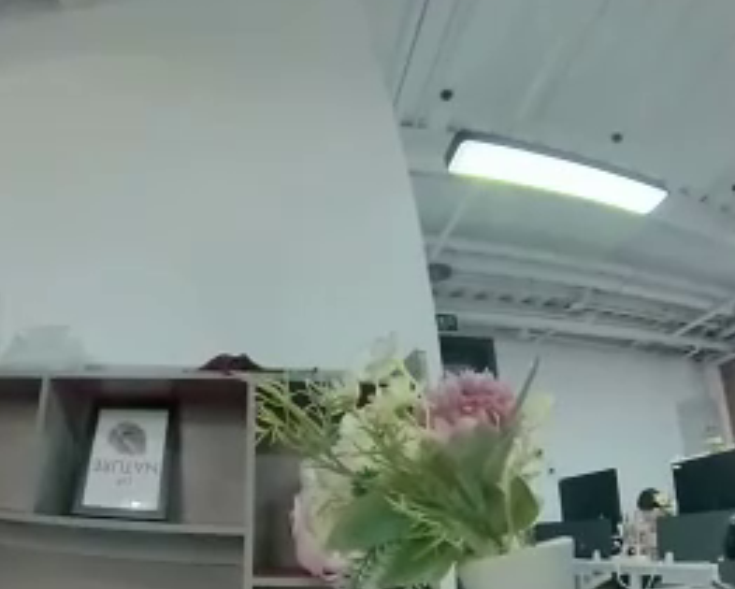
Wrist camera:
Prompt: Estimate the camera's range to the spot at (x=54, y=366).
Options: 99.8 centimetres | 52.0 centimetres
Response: 52.0 centimetres

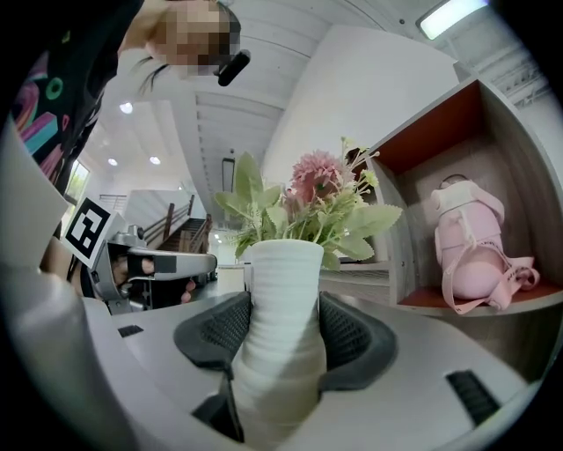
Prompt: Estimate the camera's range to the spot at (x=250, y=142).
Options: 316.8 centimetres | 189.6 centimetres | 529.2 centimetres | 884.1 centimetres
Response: 189.6 centimetres

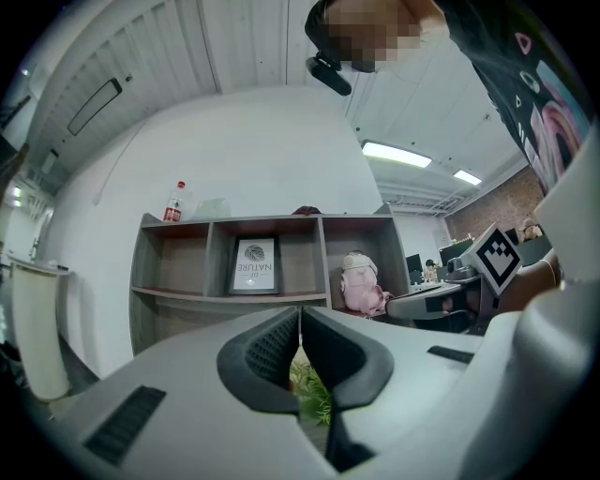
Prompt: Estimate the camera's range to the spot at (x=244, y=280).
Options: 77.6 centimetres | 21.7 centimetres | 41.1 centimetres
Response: 41.1 centimetres

